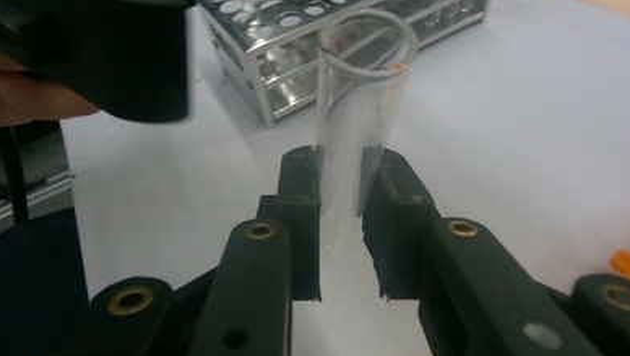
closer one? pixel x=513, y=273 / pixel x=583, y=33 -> Pixel x=513, y=273.
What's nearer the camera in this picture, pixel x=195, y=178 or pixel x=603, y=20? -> Pixel x=195, y=178.
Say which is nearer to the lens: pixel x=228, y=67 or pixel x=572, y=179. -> Pixel x=572, y=179.
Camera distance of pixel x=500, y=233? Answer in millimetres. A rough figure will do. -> 212 mm.
